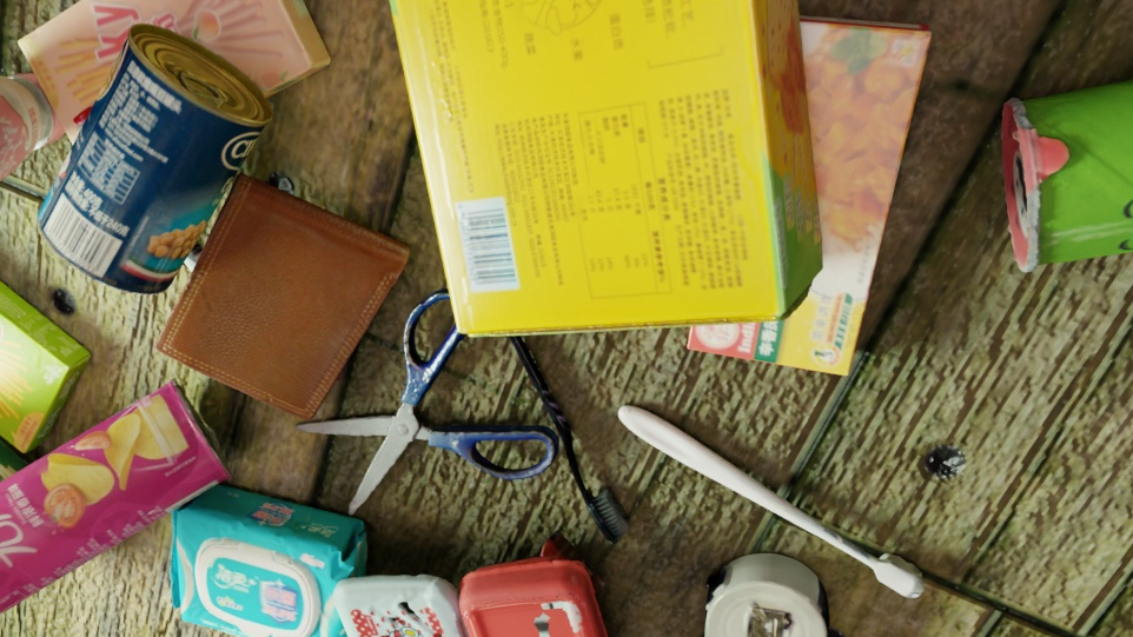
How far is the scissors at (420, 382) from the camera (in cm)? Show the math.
Edge pixels: (298, 425), (558, 450)
Physical size parallel to the image plane ≈ 14.9 cm
Apparent size = √((558 - 298)² + (450 - 425)²) = 261 px
Focal length ≈ 1080 px
Depth = focal length · physical size / apparent size = 1080 · 14.9 / 261 = 61.7 cm
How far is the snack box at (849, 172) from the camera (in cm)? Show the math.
Edge pixels: (849, 20), (768, 362)
Physical size parallel to the image plane ≈ 16.1 cm
Apparent size = √((849 - 768)² + (362 - 20)²) = 351 px
Depth = focal length · physical size / apparent size = 1080 · 16.1 / 351 = 49.5 cm
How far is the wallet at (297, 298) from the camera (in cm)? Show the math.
Edge pixels: (326, 211), (240, 392)
Physical size parallel to the image plane ≈ 11.1 cm
Apparent size = √((326 - 240)² + (392 - 211)²) = 200 px
Depth = focal length · physical size / apparent size = 1080 · 11.1 / 200 = 59.9 cm
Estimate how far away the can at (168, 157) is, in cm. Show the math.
Edge pixels: (211, 51), (94, 279)
Physical size parallel to the image plane ≈ 12.7 cm
Apparent size = √((211 - 94)² + (279 - 51)²) = 256 px
Depth = focal length · physical size / apparent size = 1080 · 12.7 / 256 = 53.6 cm
